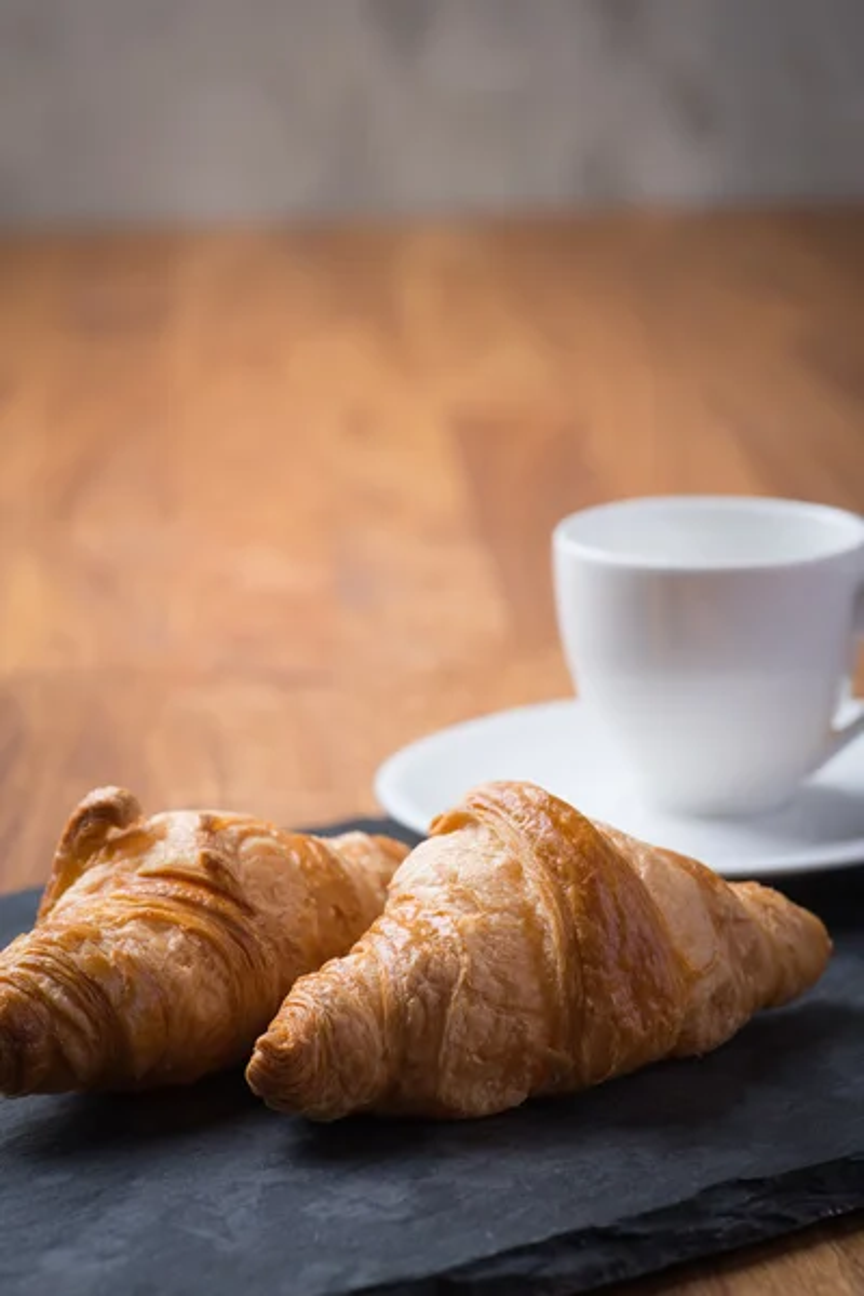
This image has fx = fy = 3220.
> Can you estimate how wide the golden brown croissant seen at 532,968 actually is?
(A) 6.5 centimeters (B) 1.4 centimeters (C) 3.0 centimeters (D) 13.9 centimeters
A
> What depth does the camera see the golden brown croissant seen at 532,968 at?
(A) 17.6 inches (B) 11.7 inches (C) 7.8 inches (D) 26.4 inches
D
